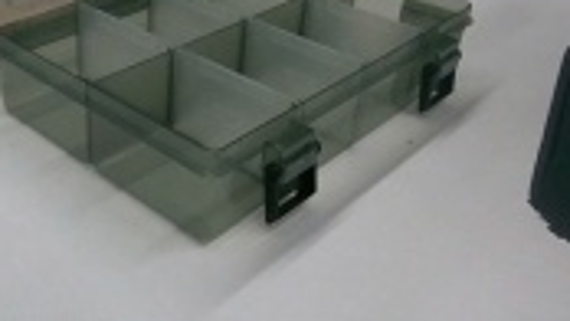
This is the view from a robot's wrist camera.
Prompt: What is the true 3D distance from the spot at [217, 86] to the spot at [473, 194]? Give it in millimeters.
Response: 112 millimeters

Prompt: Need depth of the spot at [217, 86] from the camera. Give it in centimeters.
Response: 28.6 centimeters

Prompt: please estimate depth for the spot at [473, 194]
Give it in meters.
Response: 0.309 meters

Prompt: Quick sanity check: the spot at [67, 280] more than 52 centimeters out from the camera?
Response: no

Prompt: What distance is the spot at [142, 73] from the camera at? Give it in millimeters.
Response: 284 millimeters

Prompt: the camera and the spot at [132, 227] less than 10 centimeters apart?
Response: no

